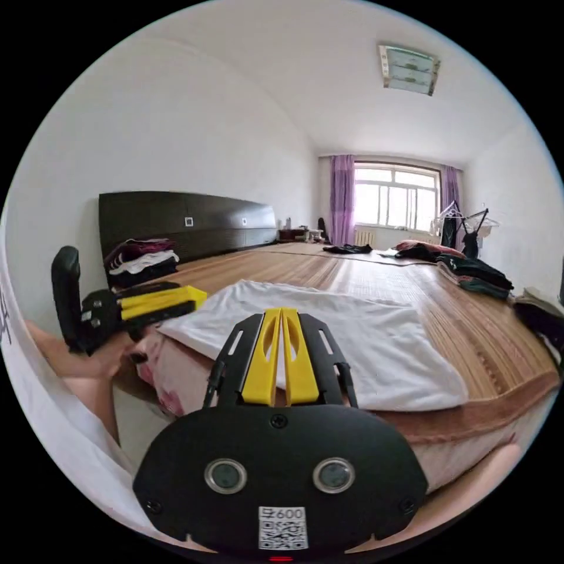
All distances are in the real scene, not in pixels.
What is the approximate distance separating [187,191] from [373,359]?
1.865 metres

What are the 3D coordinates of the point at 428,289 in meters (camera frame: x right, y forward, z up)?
(0.633, 0.545, -0.005)

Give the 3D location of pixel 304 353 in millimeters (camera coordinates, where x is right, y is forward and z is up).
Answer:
(11, 77, -32)

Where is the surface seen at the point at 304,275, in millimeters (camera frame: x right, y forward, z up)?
(109, 770, 60)

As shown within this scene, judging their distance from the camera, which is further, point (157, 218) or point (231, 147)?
point (231, 147)

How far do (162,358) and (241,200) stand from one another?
2.071 meters

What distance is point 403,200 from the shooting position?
3.398 metres

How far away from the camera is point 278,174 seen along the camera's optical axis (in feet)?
8.318

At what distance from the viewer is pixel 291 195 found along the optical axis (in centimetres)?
304.0

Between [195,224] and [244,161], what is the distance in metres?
1.254

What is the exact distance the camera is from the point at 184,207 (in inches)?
49.43

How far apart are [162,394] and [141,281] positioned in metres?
0.676

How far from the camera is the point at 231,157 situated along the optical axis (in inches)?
64.37

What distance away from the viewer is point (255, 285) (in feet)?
2.051

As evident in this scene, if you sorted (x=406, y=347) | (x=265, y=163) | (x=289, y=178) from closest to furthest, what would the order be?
(x=406, y=347)
(x=265, y=163)
(x=289, y=178)

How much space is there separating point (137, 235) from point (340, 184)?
4754mm

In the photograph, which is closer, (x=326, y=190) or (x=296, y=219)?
(x=296, y=219)

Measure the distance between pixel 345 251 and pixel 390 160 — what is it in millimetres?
4341

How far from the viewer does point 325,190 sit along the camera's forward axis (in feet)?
13.790

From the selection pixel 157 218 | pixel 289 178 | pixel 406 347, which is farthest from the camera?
pixel 289 178

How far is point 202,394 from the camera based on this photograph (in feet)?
0.735

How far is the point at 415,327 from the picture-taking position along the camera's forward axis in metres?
0.327

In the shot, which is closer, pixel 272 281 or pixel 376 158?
pixel 272 281
